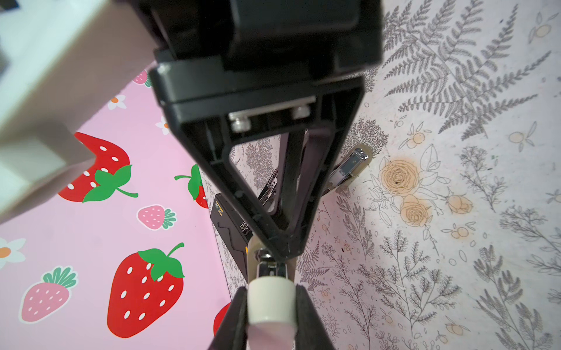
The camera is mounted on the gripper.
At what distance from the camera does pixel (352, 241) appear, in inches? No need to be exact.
11 in.

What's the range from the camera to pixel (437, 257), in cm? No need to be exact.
21 cm.

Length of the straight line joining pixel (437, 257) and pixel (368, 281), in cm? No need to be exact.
9 cm.

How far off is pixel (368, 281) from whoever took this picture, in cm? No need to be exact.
27 cm.

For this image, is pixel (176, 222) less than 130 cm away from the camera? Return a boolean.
True

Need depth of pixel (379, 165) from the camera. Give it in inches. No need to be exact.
10 in.

